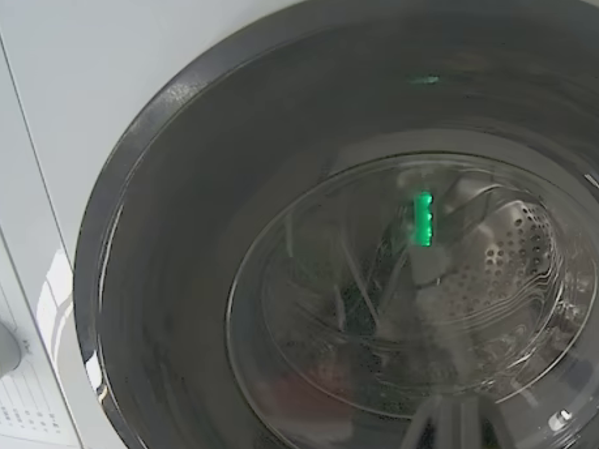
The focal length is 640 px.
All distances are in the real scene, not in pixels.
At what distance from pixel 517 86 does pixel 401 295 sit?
0.19m

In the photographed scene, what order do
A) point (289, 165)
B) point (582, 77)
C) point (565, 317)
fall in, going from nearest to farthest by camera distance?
point (582, 77) → point (289, 165) → point (565, 317)

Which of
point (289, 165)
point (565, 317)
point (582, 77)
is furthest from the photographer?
point (565, 317)

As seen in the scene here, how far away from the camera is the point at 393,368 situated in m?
0.49

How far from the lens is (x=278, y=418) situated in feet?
1.60

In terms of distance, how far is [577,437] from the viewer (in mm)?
449

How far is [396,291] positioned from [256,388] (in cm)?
12.6

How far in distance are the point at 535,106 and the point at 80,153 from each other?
26.1 centimetres

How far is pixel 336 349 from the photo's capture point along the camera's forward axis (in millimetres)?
486

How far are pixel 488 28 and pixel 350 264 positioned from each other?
197 millimetres

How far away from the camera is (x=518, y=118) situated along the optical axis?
1.133 feet

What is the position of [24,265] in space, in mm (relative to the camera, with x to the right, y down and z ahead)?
(-173, 29, 451)

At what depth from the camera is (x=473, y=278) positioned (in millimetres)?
453

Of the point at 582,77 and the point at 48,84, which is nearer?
the point at 582,77

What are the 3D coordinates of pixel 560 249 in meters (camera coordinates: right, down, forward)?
(0.181, 0.016, 0.425)

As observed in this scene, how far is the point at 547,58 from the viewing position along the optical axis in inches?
12.48

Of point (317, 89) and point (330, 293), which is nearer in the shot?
point (317, 89)

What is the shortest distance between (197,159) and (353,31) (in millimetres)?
111

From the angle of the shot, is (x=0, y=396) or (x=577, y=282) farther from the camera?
(x=0, y=396)

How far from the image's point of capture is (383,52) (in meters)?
0.33

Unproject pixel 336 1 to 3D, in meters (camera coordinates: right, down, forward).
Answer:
(0.018, -0.104, 0.319)

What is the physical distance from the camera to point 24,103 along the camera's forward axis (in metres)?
0.40

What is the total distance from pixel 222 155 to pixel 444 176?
5.47 inches
